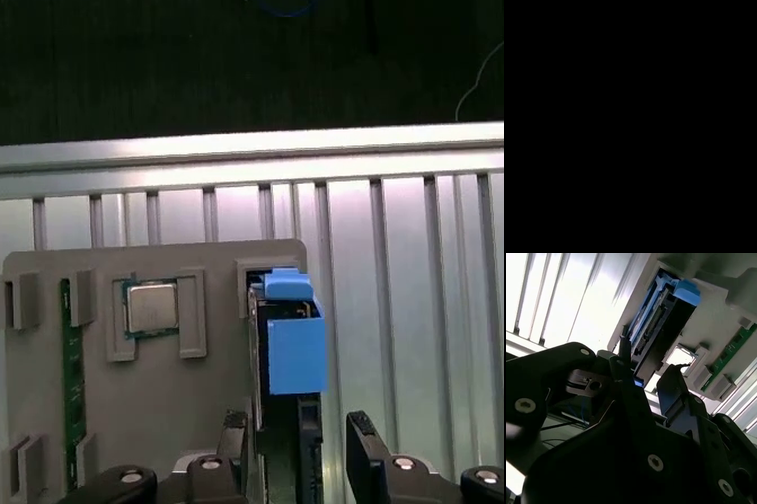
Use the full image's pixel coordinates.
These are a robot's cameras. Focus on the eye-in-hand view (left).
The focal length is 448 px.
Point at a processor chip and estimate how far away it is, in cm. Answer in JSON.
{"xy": [149, 308], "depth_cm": 29.3}
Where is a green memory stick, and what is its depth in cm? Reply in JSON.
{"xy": [75, 392], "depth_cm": 28.6}
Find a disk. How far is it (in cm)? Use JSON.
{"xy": [287, 340], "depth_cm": 15.6}
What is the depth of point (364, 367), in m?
0.32
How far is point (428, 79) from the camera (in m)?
1.15
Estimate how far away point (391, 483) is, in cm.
10.4
